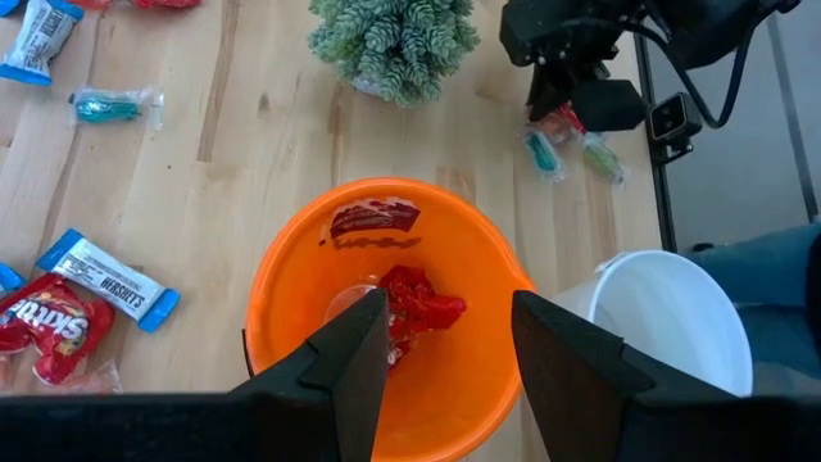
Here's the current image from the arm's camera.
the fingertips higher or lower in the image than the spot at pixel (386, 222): lower
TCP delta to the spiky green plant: 3cm left; 9cm up; 25cm forward
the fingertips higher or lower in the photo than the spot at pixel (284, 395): higher
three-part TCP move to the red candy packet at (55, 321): 25cm left; 9cm down; 14cm forward
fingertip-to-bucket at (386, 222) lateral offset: 3cm left
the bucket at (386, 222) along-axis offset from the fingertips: 18cm
